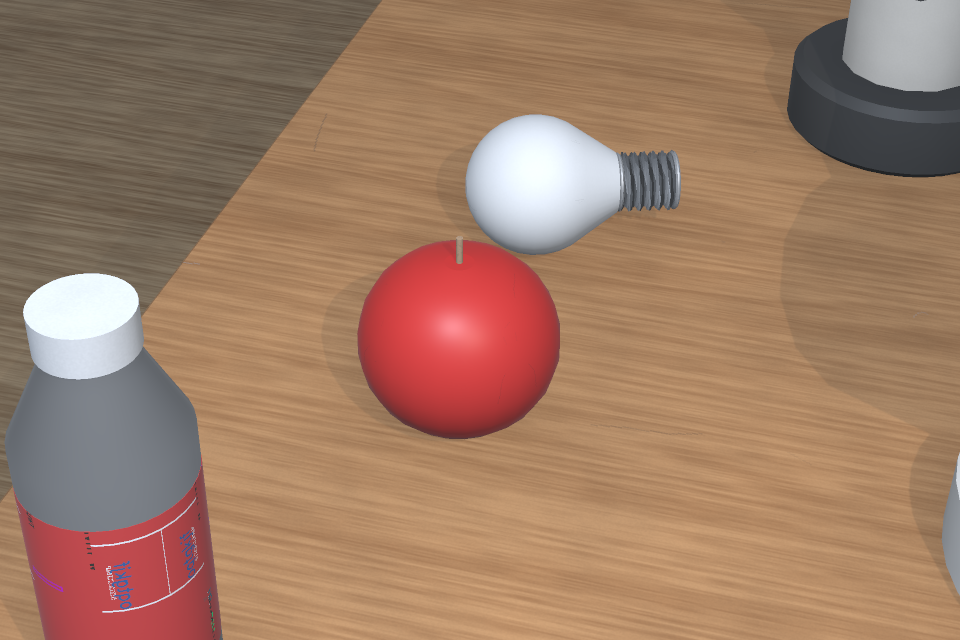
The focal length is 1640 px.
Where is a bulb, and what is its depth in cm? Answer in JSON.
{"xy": [559, 183], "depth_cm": 67.0}
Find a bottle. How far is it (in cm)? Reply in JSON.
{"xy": [109, 475], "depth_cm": 44.0}
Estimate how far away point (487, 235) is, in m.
0.696
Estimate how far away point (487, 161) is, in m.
0.678
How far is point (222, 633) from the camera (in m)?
0.531
